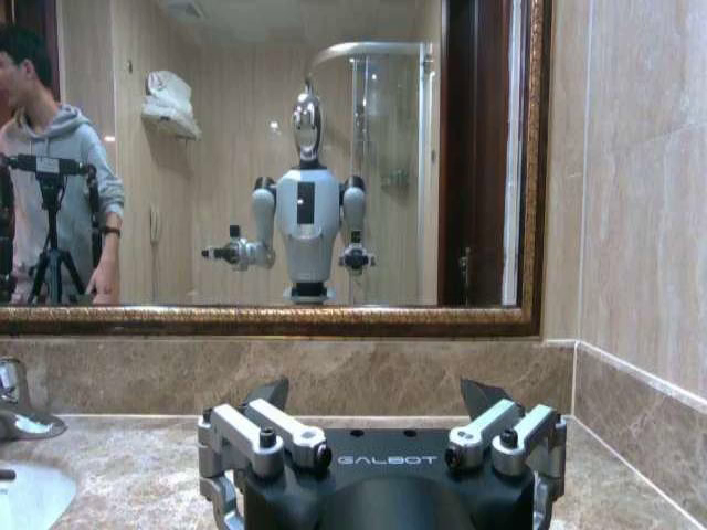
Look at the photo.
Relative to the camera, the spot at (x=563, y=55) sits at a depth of 748 millimetres.
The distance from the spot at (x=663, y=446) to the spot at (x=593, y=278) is 263 millimetres.
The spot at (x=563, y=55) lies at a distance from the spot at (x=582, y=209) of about 247 millimetres.
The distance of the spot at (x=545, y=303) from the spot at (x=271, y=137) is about 1882 millimetres.
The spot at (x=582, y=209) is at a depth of 769 millimetres.
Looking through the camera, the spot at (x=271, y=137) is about 2248 millimetres away.
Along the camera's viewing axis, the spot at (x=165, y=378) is 692 millimetres out.
